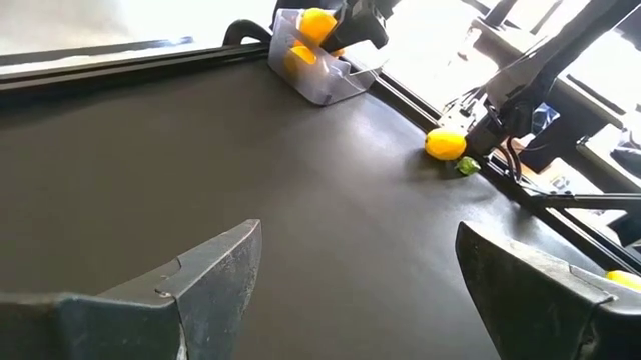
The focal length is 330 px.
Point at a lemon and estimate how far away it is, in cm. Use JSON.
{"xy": [446, 144], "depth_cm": 52.0}
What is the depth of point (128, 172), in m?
0.28
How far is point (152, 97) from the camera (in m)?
0.36
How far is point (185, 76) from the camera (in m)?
0.41
